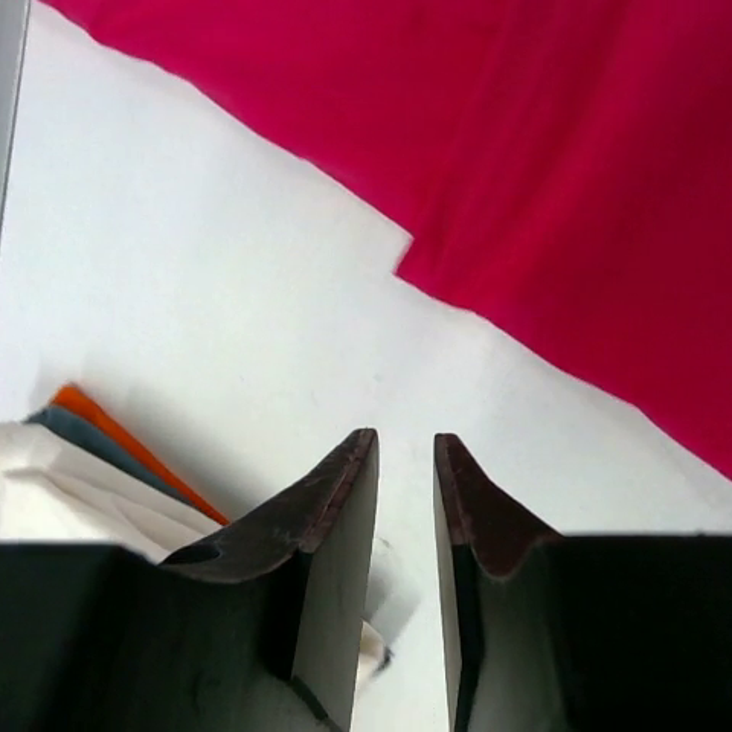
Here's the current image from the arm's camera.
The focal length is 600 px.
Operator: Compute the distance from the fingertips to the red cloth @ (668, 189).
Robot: 12.6 centimetres
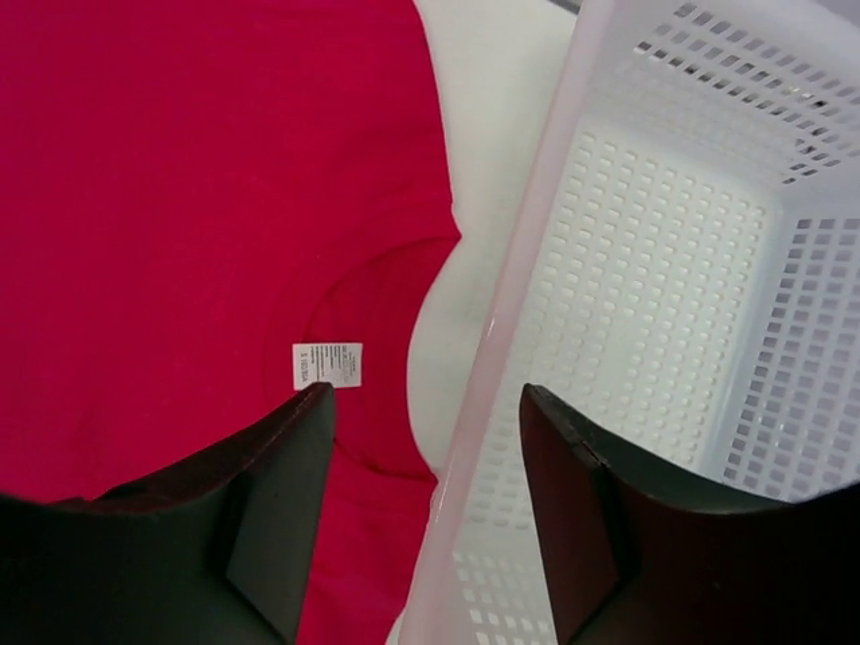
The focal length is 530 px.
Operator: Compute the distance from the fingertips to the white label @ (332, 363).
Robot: 16.4 centimetres
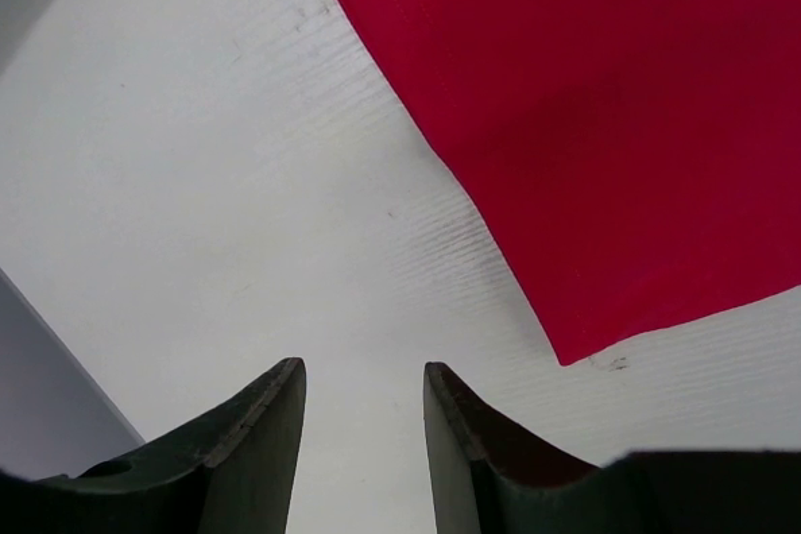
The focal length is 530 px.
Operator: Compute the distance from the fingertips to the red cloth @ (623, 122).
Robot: 12.8 centimetres
